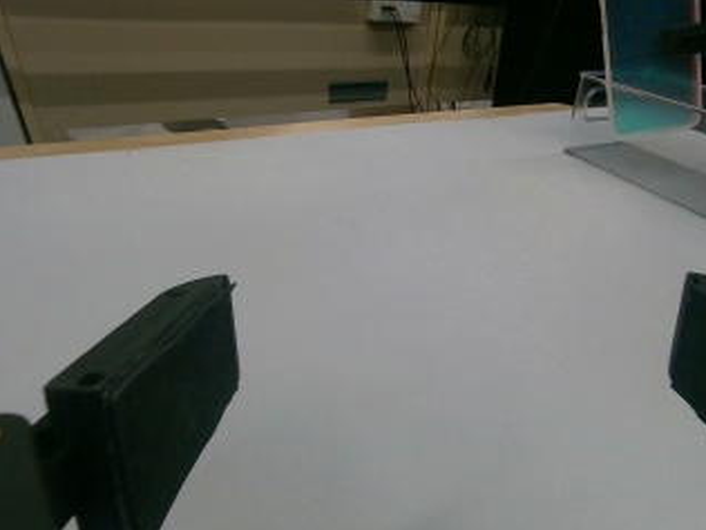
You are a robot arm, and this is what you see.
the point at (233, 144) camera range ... 41.7 cm
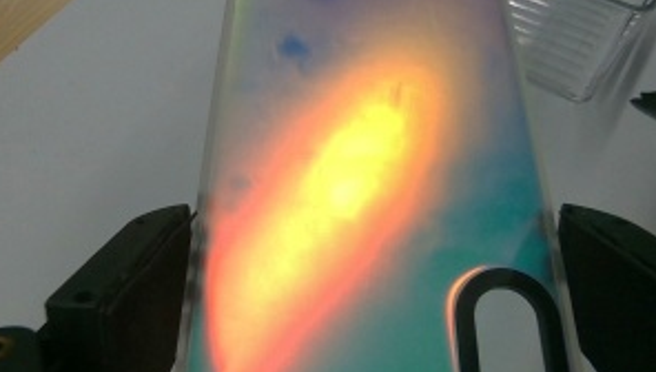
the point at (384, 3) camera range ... 11.5 cm
